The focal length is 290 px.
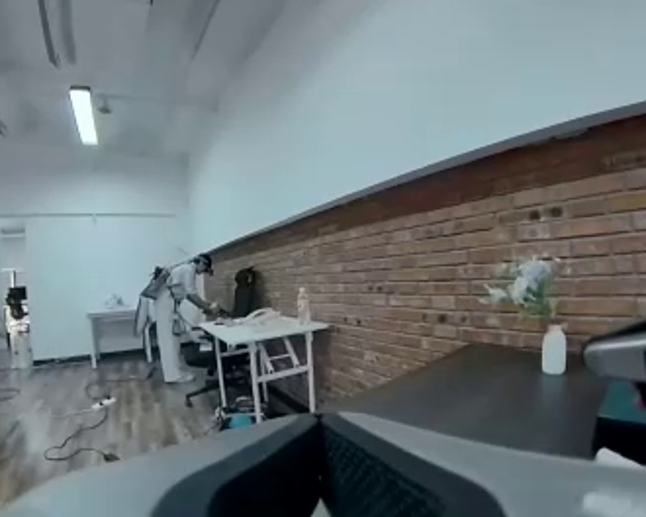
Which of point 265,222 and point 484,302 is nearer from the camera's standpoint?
point 484,302

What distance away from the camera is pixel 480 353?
90.4cm

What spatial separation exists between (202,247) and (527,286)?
11.229 ft

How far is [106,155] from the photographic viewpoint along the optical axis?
3338mm

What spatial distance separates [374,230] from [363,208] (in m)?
0.13

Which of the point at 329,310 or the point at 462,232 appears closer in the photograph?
the point at 462,232

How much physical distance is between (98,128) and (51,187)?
1018 mm

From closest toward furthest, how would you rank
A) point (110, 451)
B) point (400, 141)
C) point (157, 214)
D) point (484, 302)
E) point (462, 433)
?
point (462, 433) < point (484, 302) < point (400, 141) < point (110, 451) < point (157, 214)

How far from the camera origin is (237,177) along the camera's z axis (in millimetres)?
2455

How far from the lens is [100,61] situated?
1610 millimetres

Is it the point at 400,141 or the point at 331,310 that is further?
the point at 331,310

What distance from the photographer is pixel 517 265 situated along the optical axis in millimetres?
895

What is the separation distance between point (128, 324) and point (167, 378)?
51.32 inches

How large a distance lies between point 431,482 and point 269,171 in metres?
2.07

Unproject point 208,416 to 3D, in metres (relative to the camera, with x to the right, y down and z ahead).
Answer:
(-0.859, 1.193, 1.978)

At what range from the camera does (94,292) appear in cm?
317.2

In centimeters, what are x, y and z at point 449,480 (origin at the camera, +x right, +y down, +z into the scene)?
(3.2, 5.6, 6.1)

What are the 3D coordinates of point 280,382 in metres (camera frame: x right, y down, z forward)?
(-0.337, 1.012, 2.271)

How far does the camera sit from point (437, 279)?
1.15 metres

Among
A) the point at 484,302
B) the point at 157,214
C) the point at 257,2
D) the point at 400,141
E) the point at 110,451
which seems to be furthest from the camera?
the point at 157,214

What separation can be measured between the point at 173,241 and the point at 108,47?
2.65 m

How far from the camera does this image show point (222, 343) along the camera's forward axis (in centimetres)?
199.2

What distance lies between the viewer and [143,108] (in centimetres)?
278.7
